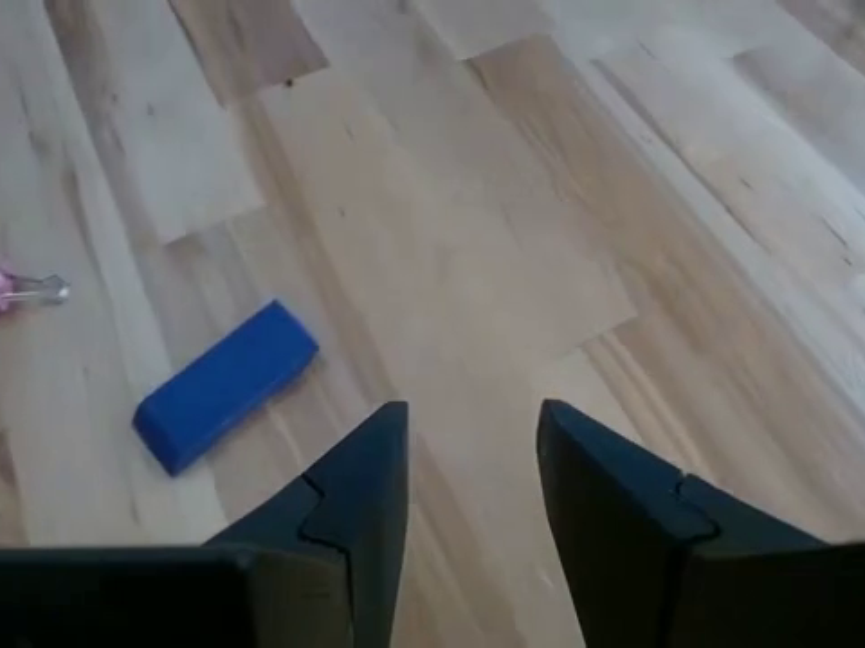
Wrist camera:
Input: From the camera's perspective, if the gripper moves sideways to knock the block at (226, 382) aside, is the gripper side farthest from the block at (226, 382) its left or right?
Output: right
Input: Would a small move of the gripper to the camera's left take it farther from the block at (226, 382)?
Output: no
